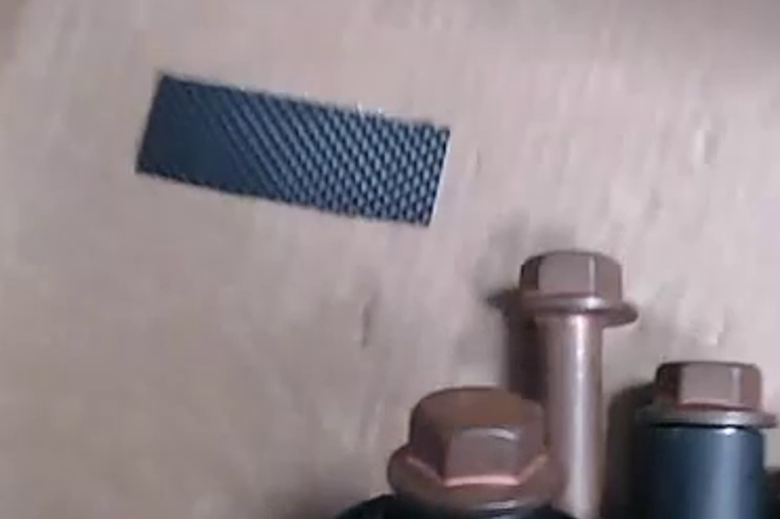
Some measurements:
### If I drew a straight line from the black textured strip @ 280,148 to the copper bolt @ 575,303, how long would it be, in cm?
5.8 centimeters or so.

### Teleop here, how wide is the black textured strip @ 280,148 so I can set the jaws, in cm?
I'd say 1.7 centimeters.

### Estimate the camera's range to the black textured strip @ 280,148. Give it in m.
0.158 meters, roughly.

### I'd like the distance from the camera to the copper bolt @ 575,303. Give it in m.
0.141 meters.

